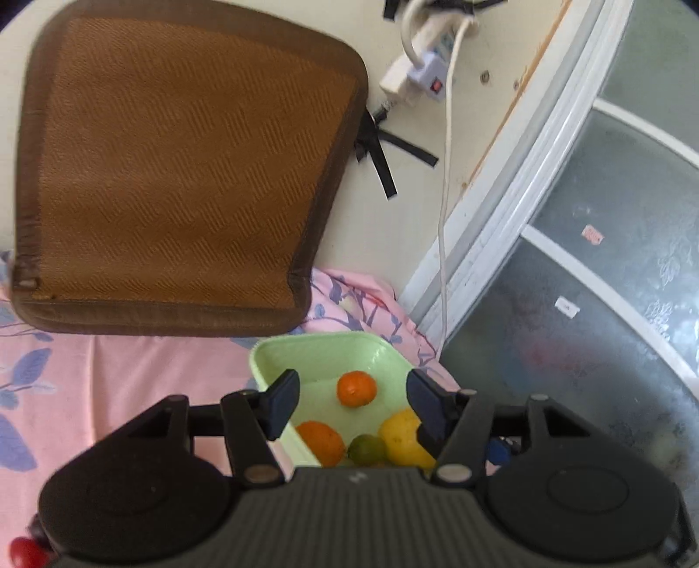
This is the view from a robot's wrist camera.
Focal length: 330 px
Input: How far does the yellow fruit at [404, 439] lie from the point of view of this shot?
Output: approx. 23.7 cm
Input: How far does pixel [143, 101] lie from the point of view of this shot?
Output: approx. 21.0 cm
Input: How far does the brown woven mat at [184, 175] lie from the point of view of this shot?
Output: approx. 27.8 cm
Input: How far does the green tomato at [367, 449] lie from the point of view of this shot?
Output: approx. 23.7 cm
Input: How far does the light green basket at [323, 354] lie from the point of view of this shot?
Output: approx. 32.0 cm
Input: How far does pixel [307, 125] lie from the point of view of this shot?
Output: approx. 31.5 cm
